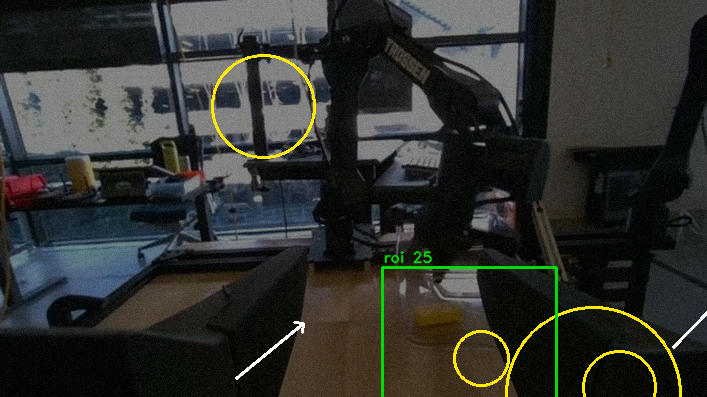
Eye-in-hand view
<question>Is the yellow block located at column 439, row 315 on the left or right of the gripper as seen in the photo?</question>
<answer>right</answer>
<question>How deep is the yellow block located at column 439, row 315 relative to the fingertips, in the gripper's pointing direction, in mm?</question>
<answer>around 332 millimeters</answer>
